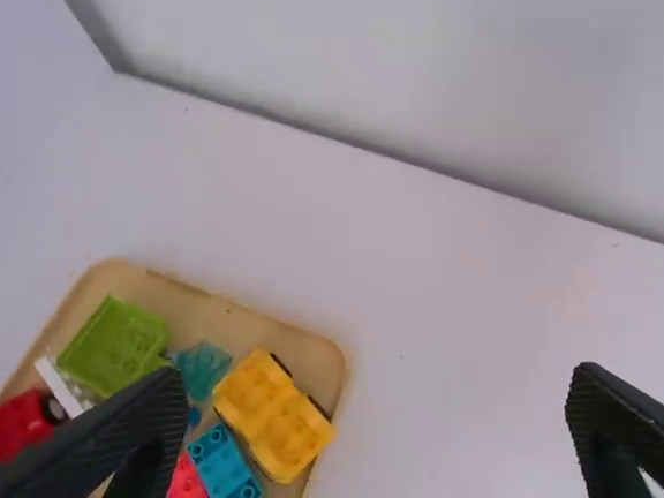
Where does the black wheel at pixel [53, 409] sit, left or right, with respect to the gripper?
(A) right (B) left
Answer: B
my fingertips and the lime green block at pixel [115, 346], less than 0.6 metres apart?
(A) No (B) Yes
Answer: B
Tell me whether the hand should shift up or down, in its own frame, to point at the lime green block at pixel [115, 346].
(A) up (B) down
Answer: B
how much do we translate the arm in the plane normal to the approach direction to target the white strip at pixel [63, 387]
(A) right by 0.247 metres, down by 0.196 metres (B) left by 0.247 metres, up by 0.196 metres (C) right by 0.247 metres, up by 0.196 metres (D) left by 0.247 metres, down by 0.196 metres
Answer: D
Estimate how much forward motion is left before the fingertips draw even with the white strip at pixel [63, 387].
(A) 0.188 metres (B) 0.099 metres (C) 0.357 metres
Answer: A
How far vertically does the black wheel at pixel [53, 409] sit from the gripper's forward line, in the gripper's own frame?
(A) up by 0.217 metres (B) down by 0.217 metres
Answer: B
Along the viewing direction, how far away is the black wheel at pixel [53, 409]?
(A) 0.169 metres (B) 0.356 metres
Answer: B
